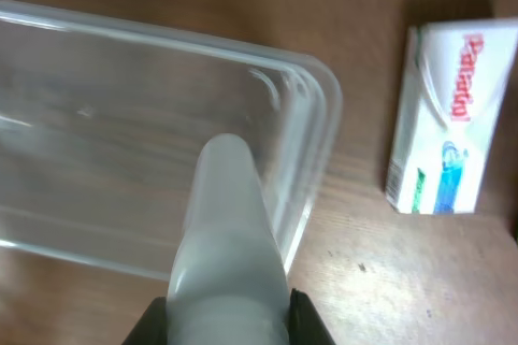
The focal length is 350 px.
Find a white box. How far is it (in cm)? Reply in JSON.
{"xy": [461, 53], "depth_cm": 20.4}
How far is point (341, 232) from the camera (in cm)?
28.9
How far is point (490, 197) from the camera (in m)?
0.263
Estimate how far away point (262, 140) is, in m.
0.267
